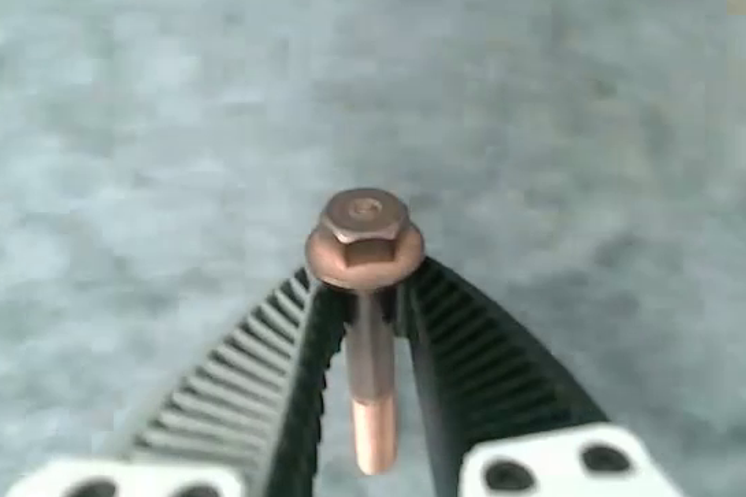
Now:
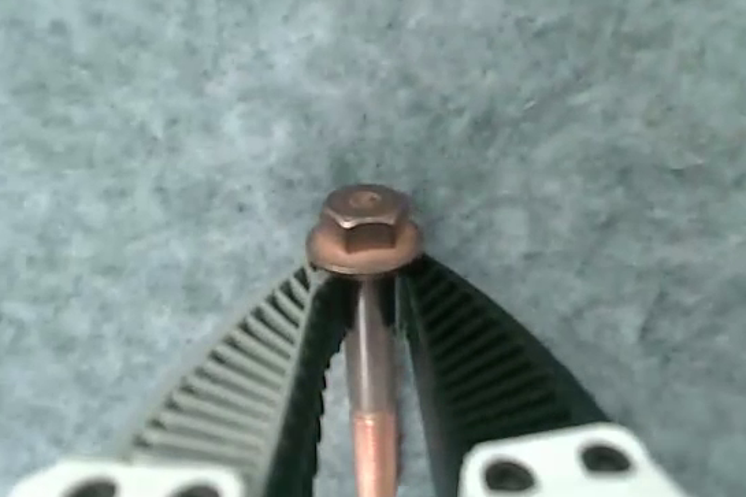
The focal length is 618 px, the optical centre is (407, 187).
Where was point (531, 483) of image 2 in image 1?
on the gripper
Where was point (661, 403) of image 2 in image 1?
hidden
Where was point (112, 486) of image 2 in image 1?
on the gripper
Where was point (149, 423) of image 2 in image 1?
on the gripper
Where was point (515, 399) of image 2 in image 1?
on the gripper
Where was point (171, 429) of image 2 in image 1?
on the gripper
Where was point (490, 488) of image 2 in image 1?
on the gripper
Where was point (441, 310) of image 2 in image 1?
on the gripper
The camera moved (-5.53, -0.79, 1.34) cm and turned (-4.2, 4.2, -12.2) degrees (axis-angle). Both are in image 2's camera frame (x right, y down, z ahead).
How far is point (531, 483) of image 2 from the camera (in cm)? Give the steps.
Same point in image 1: it moves with the camera, so can't triangulate
Depth by eye ≈ 7.3 cm
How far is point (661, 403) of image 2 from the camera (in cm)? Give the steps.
Same point in image 1: hidden, so can't triangulate
Depth by eye ≈ 13.9 cm
